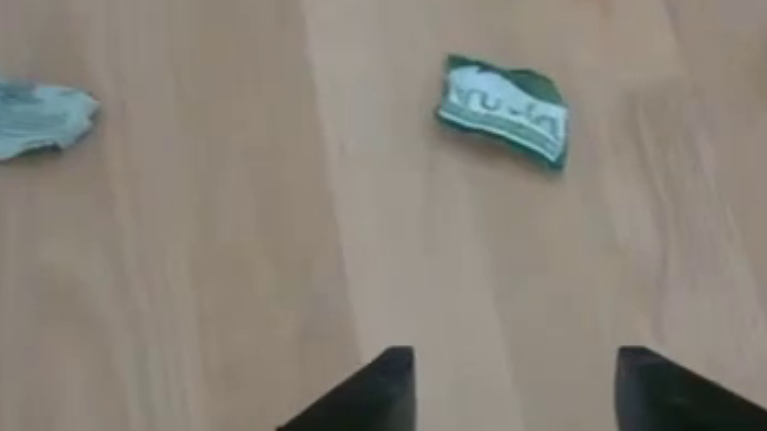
Projected onto the approach axis, the distance from the fingertips to the green sachet at (501,103) comes to 152 millimetres.
